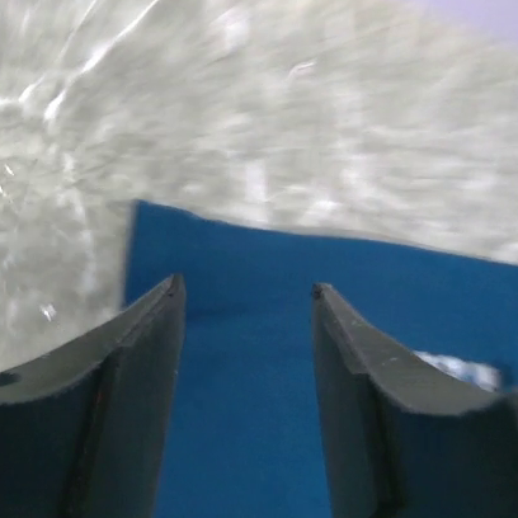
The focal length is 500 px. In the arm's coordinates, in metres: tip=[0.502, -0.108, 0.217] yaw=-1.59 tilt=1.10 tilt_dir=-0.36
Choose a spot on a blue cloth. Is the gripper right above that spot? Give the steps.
Blue cloth: at (244, 458)
Going straight down, the gripper lands at: (92, 290)
Error right in the picture ≈ 0.112 m
Error up in the picture ≈ -0.118 m
Picture right, in the arm's axes = (cos(yaw), sin(yaw)) = (cos(-1.59), sin(-1.59)) = (-0.019, -1.000)
Picture up, in the arm's axes = (-sin(yaw), cos(yaw)) = (1.000, -0.019)
Move = error right × picture right + error up × picture up = 0.112 × (-0.019, -1.000) + (-0.118) × (1.000, -0.019) = (-0.120, -0.110) m
New position = tip + move = (0.502, -0.108) + (-0.120, -0.110) = (0.382, -0.218) m
Distance to move = √((-0.120)² + (-0.110)²) = 0.163 m
Lined up (within 0.02 m)? 0.163 ≥ 0.02, so no
